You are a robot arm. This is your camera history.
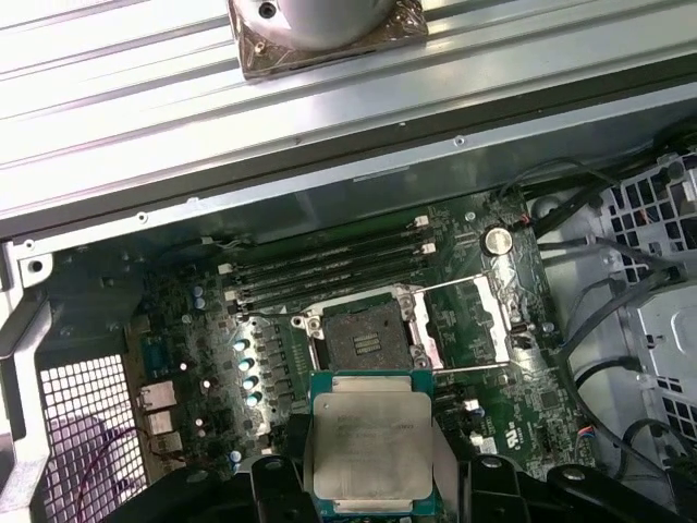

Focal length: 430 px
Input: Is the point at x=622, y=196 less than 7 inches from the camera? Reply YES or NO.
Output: NO
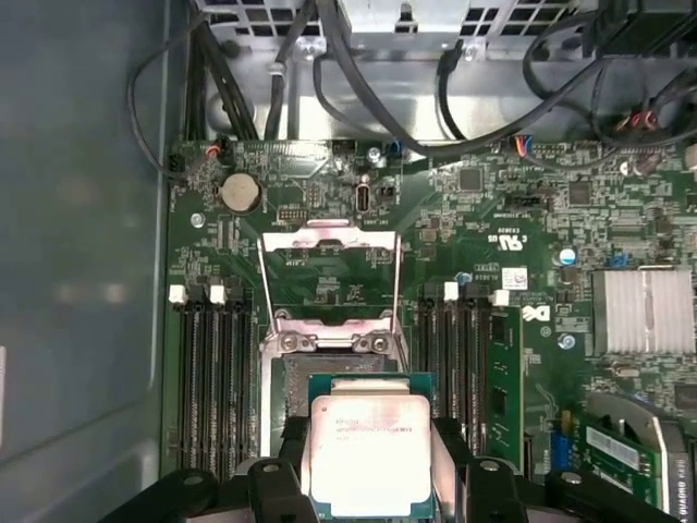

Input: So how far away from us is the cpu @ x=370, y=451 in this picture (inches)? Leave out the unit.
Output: 6
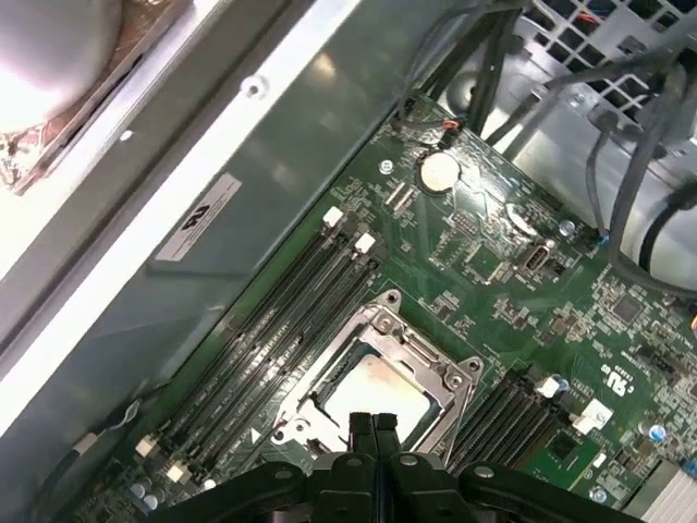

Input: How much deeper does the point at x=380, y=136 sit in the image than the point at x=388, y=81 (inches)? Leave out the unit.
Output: 2
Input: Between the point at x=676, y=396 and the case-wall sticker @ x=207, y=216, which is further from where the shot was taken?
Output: point at x=676, y=396
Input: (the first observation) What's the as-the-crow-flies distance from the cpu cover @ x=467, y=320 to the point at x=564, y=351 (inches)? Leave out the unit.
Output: 3
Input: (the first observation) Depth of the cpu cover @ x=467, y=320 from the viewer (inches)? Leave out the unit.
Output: 13
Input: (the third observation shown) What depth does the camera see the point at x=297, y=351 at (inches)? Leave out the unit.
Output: 9
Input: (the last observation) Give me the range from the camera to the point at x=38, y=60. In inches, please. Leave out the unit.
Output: 9
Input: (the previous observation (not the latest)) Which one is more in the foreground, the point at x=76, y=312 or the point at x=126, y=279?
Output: point at x=76, y=312
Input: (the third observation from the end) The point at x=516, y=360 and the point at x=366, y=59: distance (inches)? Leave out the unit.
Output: 11
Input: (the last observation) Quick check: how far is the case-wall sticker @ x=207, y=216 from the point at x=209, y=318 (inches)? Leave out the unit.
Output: 4
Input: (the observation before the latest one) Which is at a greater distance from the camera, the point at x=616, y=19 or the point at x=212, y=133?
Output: point at x=212, y=133
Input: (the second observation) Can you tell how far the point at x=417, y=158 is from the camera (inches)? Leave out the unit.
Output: 9
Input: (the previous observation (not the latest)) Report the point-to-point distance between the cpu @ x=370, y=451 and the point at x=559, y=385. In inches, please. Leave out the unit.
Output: 5
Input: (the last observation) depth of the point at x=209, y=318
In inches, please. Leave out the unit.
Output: 9
